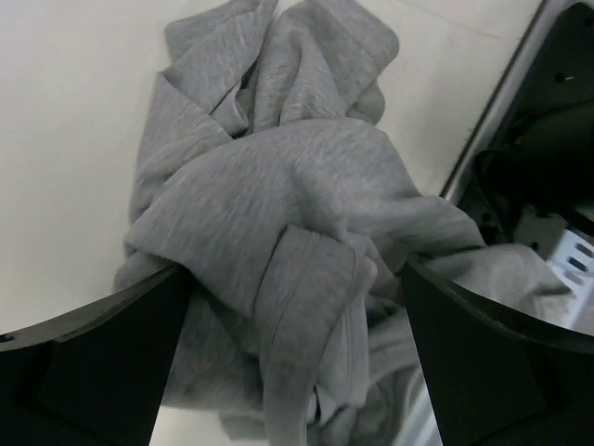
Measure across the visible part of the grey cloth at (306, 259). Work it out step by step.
Real size ≈ 21.7 cm
Edge pixels: (172, 60), (406, 406)
Size in the image = √((406 − 172)² + (406 − 60)²) = 418 px
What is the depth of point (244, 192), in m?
0.141
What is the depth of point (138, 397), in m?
0.104
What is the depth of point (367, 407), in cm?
19.9
